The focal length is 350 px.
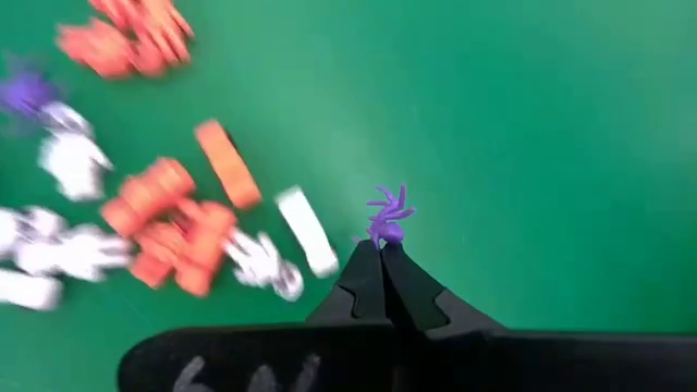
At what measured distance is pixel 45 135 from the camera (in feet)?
0.512

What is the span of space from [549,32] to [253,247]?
8.12 inches

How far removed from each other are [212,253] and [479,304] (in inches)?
5.07

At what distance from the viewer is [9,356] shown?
14.3cm

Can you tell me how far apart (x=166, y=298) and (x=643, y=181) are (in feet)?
0.842

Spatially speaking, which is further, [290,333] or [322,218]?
[322,218]

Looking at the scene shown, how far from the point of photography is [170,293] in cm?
15.3

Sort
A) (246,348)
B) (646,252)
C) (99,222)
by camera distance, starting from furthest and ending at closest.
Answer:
1. (646,252)
2. (99,222)
3. (246,348)

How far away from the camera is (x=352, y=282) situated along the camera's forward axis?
3.01 inches

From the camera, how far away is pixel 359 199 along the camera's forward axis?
6.93 inches

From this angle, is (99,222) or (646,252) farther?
(646,252)

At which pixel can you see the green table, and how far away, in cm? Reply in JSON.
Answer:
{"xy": [545, 142], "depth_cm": 19.5}

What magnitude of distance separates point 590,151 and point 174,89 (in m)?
0.224

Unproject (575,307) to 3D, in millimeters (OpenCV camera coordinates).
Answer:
(116, 58, 183)

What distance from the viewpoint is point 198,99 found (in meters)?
0.172

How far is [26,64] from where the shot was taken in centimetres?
16.2

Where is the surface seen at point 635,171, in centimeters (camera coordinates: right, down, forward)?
(16.2, -1.5, 20.0)

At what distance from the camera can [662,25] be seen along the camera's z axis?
0.717ft

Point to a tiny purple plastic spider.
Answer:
(386, 213)
